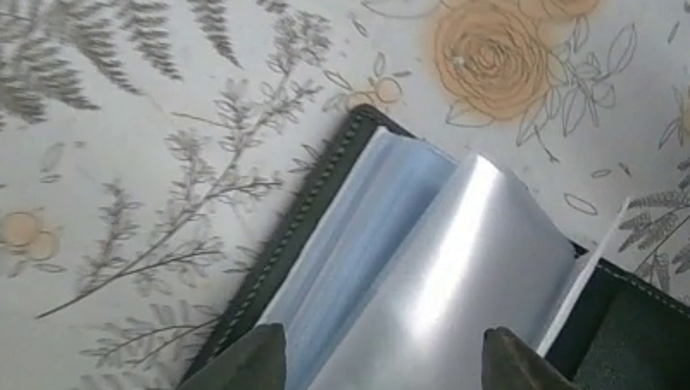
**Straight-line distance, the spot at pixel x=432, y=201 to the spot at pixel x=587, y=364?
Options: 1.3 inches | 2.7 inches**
2.7 inches

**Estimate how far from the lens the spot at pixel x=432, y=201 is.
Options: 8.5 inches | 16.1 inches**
8.5 inches

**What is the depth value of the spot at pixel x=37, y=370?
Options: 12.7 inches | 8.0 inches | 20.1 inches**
8.0 inches

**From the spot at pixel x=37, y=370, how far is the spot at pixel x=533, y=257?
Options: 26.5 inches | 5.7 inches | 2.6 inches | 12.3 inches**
5.7 inches

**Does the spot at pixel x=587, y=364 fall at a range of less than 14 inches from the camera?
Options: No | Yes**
Yes

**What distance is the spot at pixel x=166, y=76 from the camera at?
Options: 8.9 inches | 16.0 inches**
8.9 inches

